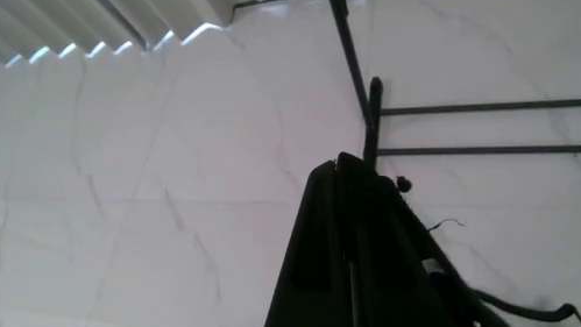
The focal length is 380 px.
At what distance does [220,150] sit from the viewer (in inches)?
52.60

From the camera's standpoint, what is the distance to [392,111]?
1170 millimetres

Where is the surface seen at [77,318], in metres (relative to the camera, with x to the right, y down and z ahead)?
(-0.663, 0.484, 1.178)

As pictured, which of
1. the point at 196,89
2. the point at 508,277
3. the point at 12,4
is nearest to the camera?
the point at 508,277

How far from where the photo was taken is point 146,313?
110.7 cm

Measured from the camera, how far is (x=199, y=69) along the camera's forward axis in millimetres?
1576

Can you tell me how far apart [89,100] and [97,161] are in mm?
353

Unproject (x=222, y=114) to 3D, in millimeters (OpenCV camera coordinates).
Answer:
(-245, -177, 1414)

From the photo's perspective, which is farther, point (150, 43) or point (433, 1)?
point (150, 43)

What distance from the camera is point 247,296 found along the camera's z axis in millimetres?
1034

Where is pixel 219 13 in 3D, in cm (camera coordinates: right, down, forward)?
(-29.1, -62.2, 161.3)

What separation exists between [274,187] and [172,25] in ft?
3.020

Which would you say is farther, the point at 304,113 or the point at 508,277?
the point at 304,113

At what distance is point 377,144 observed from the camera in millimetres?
1139

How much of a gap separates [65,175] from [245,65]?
835 mm

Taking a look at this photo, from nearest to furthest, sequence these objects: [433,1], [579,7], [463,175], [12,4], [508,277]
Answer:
[508,277]
[463,175]
[579,7]
[433,1]
[12,4]

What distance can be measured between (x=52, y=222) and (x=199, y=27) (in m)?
0.985

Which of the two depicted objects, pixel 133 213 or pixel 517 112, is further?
pixel 133 213

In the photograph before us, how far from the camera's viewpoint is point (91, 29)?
5.745ft

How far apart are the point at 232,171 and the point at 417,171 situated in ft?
1.949

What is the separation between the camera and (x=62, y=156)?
1593mm

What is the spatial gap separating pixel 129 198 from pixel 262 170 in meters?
0.511

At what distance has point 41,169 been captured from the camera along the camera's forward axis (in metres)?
1.598
